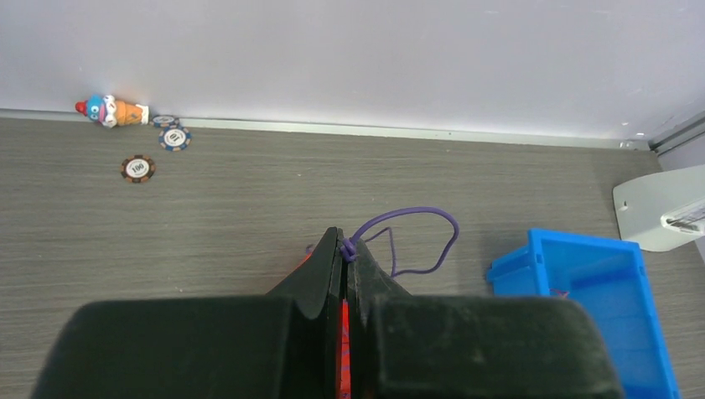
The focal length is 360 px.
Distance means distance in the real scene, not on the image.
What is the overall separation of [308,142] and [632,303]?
469 millimetres

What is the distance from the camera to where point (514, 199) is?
575 millimetres

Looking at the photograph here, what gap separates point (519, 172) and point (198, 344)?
0.641 metres

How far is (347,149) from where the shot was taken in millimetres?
547

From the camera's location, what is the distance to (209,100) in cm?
49.7

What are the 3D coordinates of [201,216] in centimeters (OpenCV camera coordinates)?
(-19.3, 2.2, 46.3)

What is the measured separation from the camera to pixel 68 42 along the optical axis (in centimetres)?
39.3

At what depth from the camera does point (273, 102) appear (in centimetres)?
51.4

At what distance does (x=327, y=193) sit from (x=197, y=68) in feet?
0.748

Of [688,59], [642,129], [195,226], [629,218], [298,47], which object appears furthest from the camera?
[642,129]

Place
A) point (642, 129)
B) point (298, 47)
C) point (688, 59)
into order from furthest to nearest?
point (642, 129) → point (688, 59) → point (298, 47)

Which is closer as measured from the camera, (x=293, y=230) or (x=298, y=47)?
(x=298, y=47)

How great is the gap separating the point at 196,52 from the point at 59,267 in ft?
0.955

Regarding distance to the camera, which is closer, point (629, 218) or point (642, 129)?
point (629, 218)

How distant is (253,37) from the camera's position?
0.407 m

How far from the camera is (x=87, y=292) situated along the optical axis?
40.3 centimetres

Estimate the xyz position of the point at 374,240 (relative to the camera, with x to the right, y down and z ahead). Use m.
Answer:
(0.030, 0.056, 0.499)

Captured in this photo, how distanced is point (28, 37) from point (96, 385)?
515 mm

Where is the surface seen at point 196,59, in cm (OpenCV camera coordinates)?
(-18.6, -16.7, 43.0)

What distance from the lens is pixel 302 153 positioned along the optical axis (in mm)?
529

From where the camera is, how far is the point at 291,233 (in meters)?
0.478

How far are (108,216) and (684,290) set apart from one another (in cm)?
85.1

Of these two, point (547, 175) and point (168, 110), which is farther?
point (547, 175)
